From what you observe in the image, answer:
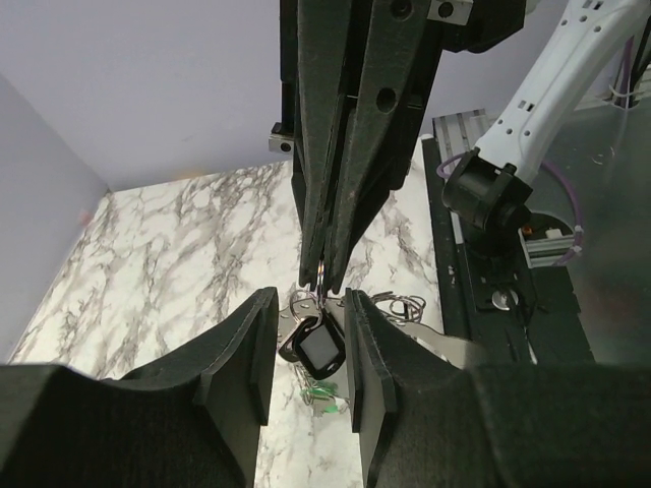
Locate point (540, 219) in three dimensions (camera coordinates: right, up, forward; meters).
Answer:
(0.295, 0.042, 0.552)

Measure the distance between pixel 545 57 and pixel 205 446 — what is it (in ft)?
1.555

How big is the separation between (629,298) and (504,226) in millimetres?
172

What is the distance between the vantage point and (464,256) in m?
0.548

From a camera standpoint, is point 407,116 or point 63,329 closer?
point 407,116

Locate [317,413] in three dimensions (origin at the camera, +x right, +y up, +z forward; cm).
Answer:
(-1.2, -18.1, 43.9)

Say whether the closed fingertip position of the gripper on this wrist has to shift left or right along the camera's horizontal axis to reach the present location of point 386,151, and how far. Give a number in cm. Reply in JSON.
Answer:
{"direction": "right", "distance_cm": 3.4}

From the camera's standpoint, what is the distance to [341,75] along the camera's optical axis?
0.518 feet

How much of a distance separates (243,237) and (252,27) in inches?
13.50

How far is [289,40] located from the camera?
0.174m

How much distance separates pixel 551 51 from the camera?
40.0 centimetres

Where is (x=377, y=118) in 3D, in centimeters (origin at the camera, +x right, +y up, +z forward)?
(2.0, 5.2, 15.9)

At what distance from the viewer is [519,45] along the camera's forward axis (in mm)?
641

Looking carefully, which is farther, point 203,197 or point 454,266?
point 203,197

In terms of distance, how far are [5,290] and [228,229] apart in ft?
1.295

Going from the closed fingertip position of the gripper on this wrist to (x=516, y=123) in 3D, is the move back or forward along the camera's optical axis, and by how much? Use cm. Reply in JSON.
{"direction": "forward", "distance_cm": 26.9}

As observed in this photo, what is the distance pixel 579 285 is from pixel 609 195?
15.5cm

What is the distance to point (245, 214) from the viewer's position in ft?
2.386

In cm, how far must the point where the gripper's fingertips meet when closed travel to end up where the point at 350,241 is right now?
4.2

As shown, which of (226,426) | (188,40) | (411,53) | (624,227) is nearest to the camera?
(226,426)

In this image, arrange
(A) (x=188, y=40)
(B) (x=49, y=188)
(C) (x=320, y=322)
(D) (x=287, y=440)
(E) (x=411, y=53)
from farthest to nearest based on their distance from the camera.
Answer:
(B) (x=49, y=188) → (A) (x=188, y=40) → (D) (x=287, y=440) → (C) (x=320, y=322) → (E) (x=411, y=53)

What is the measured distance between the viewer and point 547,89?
0.399 metres

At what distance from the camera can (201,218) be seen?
755 millimetres

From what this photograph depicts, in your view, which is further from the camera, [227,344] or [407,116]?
[407,116]

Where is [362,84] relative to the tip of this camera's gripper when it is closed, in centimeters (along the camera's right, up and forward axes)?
(2.0, 8.4, 0.8)

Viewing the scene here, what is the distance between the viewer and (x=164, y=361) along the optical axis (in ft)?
0.266

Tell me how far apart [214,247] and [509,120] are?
1.626 feet
